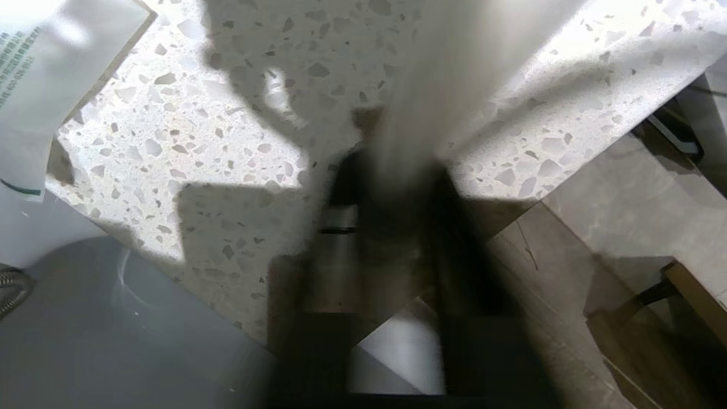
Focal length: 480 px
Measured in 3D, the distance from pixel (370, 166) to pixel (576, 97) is 5.1 cm.
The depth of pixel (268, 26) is 11.8 cm.
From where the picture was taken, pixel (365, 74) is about 12.1 cm away.
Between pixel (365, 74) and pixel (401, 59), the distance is 1.0 cm.
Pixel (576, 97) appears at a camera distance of 11.4 cm.
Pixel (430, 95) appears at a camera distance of 11.0 cm.
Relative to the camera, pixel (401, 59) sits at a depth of 11.9 cm.
